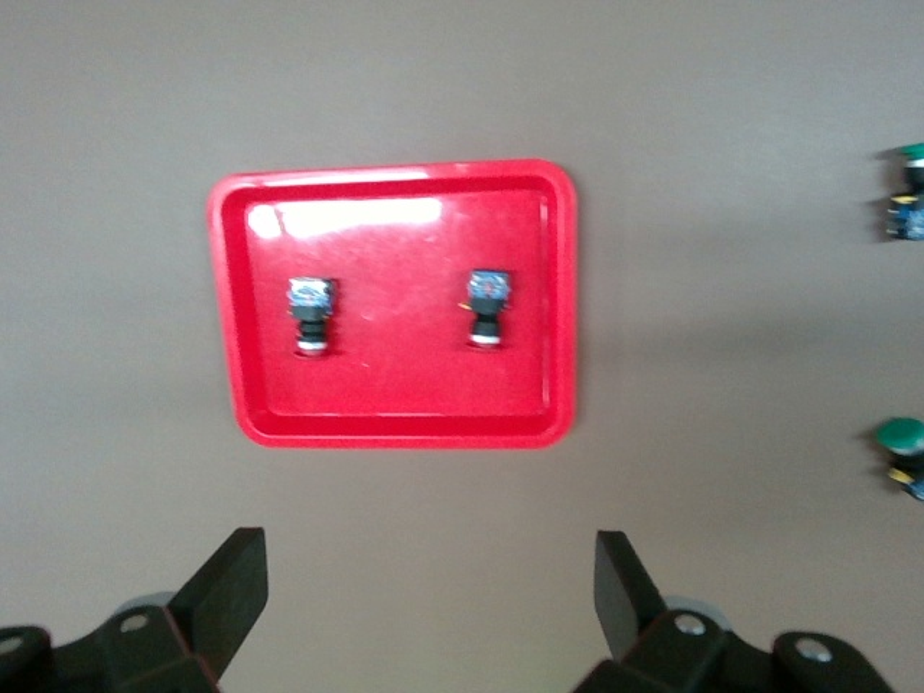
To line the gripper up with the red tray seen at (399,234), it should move 5.4 centimetres to the left and 14.1 centimetres up.
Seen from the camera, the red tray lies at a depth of 52.8 centimetres.
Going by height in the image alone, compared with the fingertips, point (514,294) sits higher.
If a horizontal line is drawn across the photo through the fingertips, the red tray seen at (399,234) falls above it.
